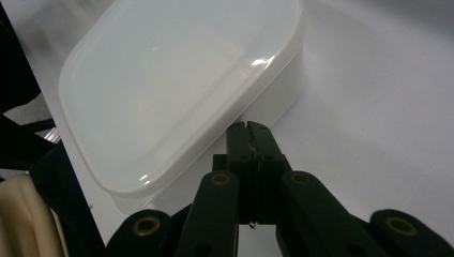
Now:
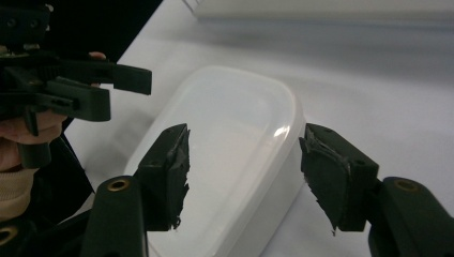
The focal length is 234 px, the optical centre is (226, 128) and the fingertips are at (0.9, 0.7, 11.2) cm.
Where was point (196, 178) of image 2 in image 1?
[147, 90]
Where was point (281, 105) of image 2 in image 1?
[276, 21]
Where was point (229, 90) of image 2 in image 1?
out of view
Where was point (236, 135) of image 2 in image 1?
[207, 49]
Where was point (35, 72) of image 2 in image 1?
out of view
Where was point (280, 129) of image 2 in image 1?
[260, 58]
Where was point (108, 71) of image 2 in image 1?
out of view
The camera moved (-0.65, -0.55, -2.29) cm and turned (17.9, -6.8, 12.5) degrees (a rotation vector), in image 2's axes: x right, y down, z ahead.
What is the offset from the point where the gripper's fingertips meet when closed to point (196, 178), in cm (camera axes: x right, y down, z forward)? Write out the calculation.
Same point in image 1: (147, 90)
Lens distortion: small
Corrected for the turn = (147, 90) rotated by (-17.9, 6.8, -12.5) degrees = (178, 178)
Parallax in x = 178 - 196 = -18 px
Pixels from centre = 178 - 226 = -48 px
Depth = (focal length * move right - pixels from centre * move ahead) / parallax = (234 * (-0.65) - (-48) * (-2.29)) / (-18) = (-152.1 - 109.92) / (-18) = -262.02 / (-18) = 14.6 cm
Right of the camera = (x - centre x) * depth / focal length = (196 - 226) * 14.6 / 234 = -1.9 cm
Down from the camera = (y - centre y) * depth / focal length = (178 - 128) * 14.6 / 234 = 3.1 cm
Offset = (right, down, depth) - fingertips = (-1.9, 3.1, 14.6) - (0.9, 0.7, 11.2) = (-2.8, 2.4, 3.4) cm
Between the fingers? no
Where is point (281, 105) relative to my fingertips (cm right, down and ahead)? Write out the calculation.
Same point in image 1: (276, 21)
Lens distortion: small
Corrected for the turn = (276, 21) rotated by (-17.9, 6.8, -12.5) degrees = (284, 88)
Parallax in y = 88 - 105 = -17 px
Pixels from centre = 88 - 128 = -40 px
Depth = (focal length * move down - pixels from centre * move ahead) / parallax = (234 * (-0.55) - (-40) * (-2.29)) / (-17) = (-128.7 - 91.6) / (-17) = -220.3 / (-17) = 13.0 cm
Right of the camera = (x - centre x) * depth / focal length = (281 - 226) * 13.0 / 234 = 3.1 cm
Down from the camera = (y - centre y) * depth / focal length = (105 - 128) * 13.0 / 234 = -1.3 cm
Offset = (right, down, depth) - fingertips = (3.1, -1.3, 13.0) - (0.9, 0.7, 11.2) = (2.2, -2.0, 1.8) cm
Between the fingers? no
